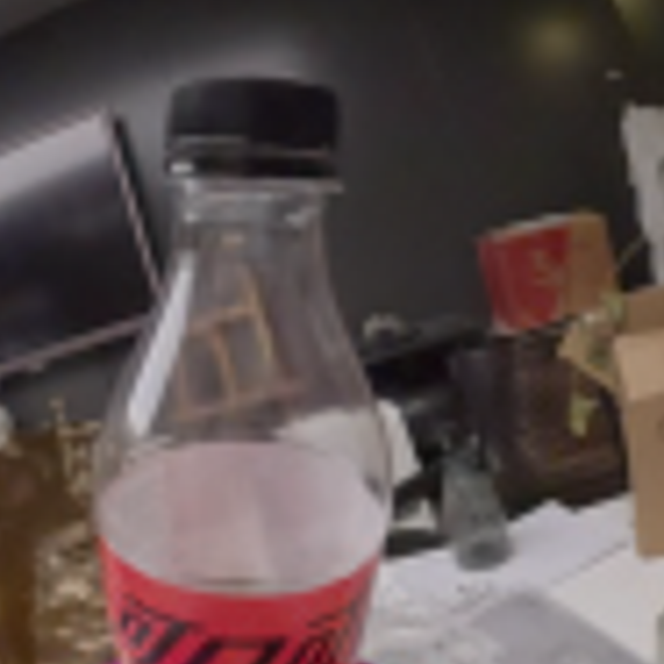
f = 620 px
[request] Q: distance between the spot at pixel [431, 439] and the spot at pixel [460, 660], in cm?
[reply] 131.6 centimetres.
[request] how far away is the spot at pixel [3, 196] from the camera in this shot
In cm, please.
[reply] 220.5 centimetres.
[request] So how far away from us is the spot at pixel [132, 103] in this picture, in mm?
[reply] 2281 millimetres.
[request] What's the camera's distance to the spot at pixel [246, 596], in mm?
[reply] 78 millimetres.
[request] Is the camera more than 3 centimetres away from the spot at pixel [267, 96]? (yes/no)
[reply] Yes.
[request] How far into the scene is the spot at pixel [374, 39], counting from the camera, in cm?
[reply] 229.9 centimetres.
